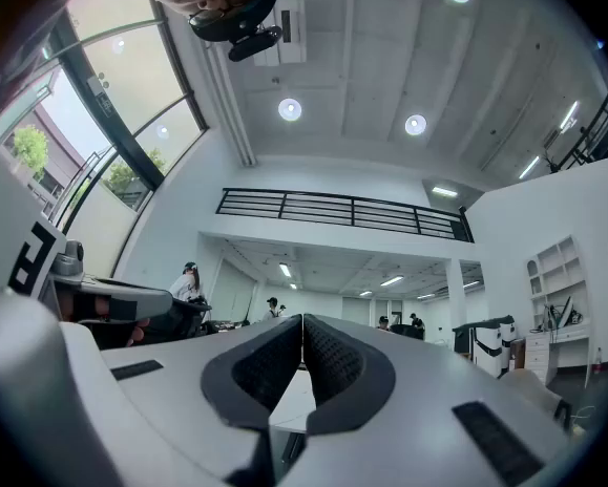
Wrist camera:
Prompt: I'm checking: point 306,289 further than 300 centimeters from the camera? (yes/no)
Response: Yes

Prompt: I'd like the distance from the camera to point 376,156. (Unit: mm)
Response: Estimated at 3672 millimeters.

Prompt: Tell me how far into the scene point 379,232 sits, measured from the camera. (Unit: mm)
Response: Roughly 2713 millimeters.

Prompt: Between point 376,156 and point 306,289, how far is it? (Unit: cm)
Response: The distance is about 588.2 centimeters.

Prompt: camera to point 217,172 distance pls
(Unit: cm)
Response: 319.1 centimeters or so.

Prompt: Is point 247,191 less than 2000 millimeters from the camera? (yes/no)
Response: No

